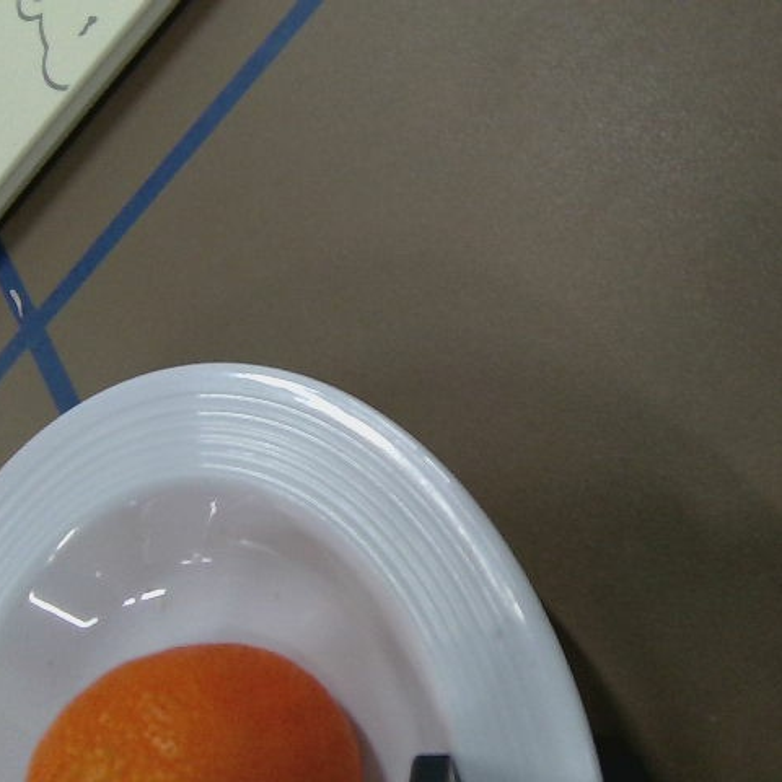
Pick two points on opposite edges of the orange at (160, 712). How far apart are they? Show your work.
Real size ≈ 5.9 cm
Edges: (62, 712), (342, 712)
Size in the image = 342 − 62 = 280 px
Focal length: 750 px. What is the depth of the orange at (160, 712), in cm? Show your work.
Depth = focal length × real size / size in the image = 750 × 5.9 / 280 = 15.8 cm
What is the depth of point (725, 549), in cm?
16.3
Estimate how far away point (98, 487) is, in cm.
19.9
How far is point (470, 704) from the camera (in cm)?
14.3
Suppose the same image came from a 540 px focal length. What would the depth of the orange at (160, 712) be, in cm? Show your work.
Depth = focal length × real size / size in the image = 540 × 5.9 / 280 = 11.4 cm
